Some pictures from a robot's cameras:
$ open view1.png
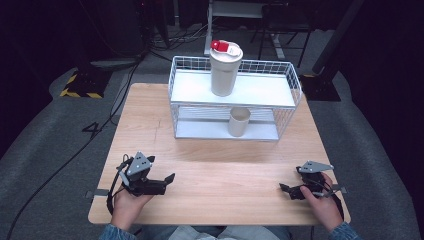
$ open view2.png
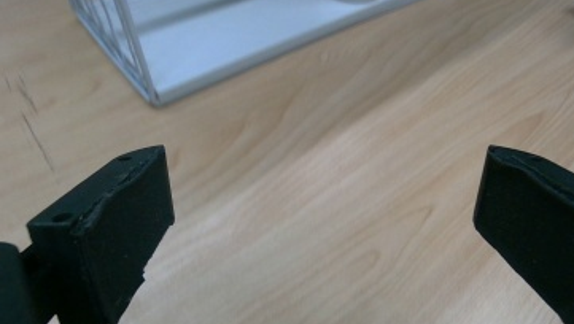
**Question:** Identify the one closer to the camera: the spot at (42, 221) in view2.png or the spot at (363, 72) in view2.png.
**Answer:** The spot at (42, 221) in view2.png.

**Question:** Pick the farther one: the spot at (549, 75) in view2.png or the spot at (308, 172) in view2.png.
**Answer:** The spot at (549, 75) in view2.png.

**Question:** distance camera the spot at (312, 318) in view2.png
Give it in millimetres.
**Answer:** 166 mm.

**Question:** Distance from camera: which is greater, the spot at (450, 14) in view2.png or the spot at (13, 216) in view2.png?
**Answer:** The spot at (450, 14) in view2.png.

